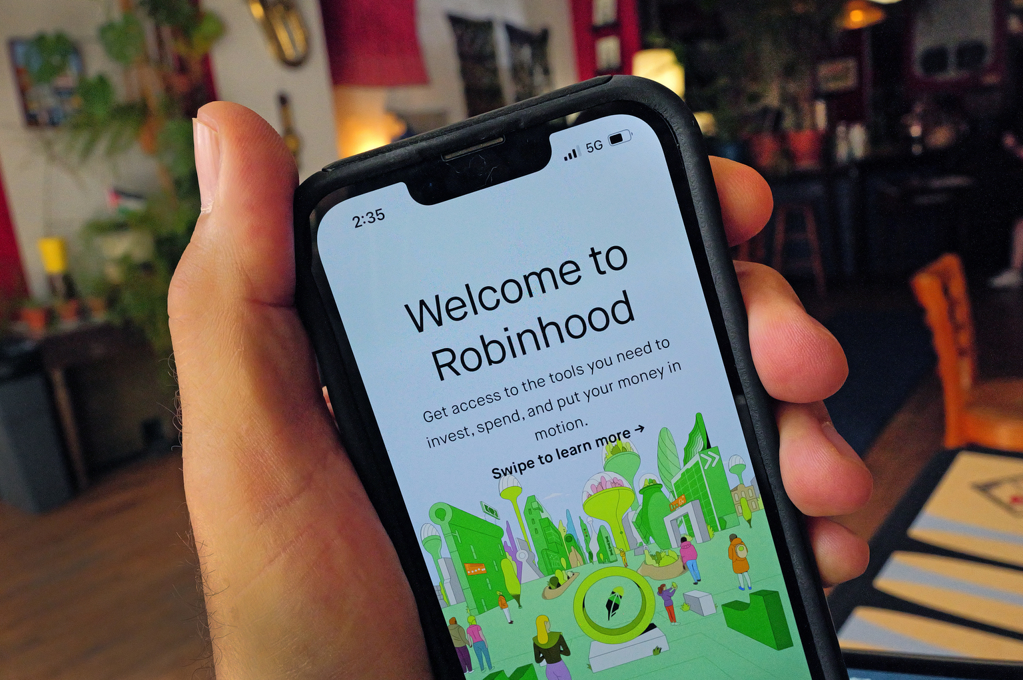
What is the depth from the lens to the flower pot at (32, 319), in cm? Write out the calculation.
Edges: (34, 303), (34, 333)
Actual size across the view ≈ 15.1 cm
Size in the image = 333 - 303 = 30 px
Focal length ≈ 800 px
Distance = focal length · actual size / size in the image = 800 · 15.1 / 30 = 402.7 cm
